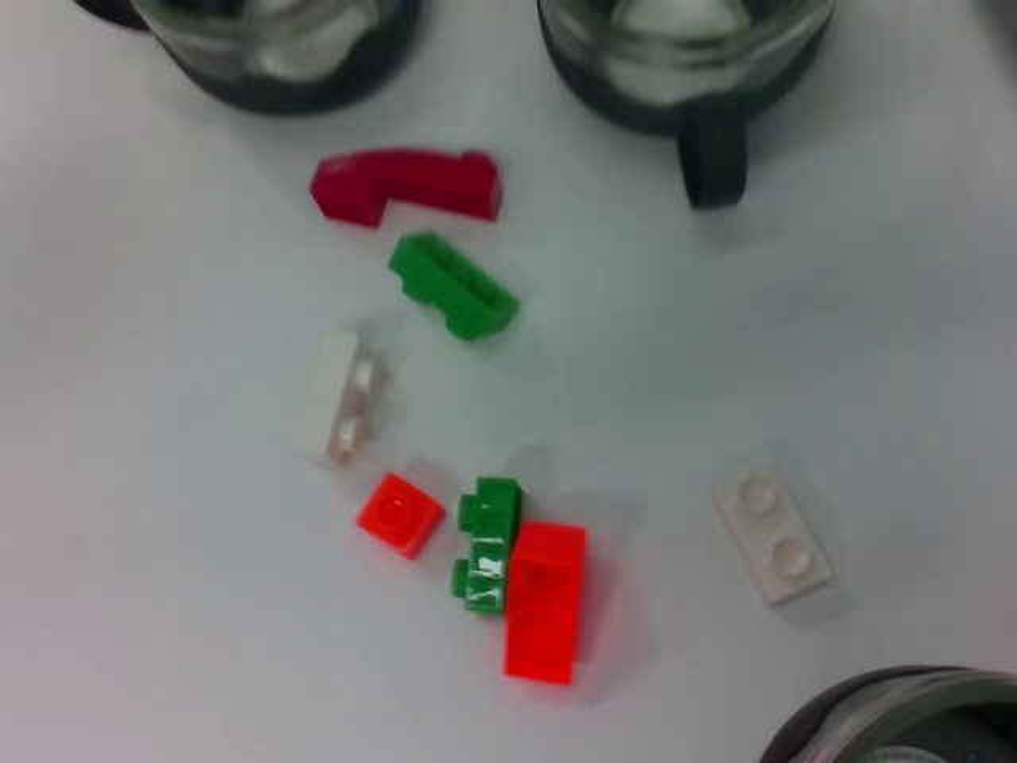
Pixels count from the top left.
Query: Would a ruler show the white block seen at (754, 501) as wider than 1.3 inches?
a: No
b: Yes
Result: a
